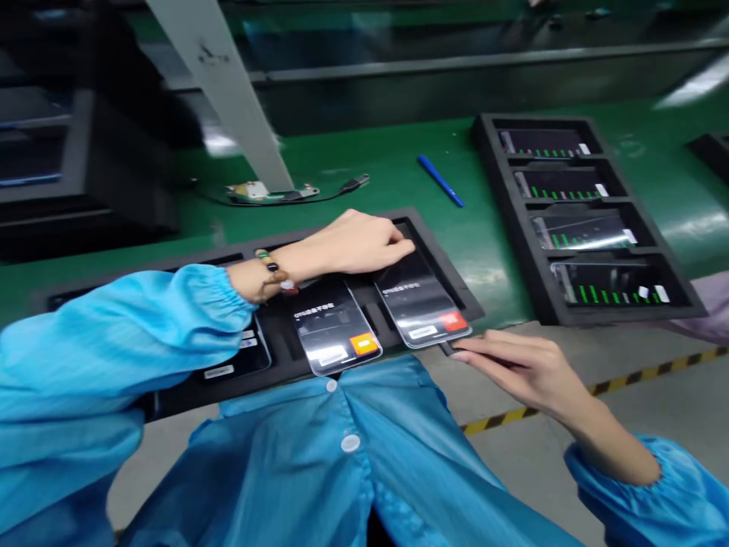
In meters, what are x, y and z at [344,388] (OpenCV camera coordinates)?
(-0.029, 0.217, 0.339)

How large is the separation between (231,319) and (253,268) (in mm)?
54

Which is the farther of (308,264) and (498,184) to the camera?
(498,184)

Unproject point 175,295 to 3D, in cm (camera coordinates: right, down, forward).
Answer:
(-12.0, 1.8, 15.0)

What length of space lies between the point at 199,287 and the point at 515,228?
405mm

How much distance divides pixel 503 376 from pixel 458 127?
547mm

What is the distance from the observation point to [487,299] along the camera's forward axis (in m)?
0.333

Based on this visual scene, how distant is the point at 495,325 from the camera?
320 millimetres

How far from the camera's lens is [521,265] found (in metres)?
0.347

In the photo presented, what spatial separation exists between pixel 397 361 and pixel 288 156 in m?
0.525

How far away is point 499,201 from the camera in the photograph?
1.252 ft

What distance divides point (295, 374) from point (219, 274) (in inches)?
6.67

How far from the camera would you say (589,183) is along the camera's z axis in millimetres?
396

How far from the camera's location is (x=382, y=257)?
0.762 feet

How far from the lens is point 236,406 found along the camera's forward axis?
1.320ft

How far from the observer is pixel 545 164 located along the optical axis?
41.1 cm

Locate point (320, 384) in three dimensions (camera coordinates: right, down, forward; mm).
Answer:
(-68, 225, 365)

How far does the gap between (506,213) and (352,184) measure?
250mm

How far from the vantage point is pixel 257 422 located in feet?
0.976
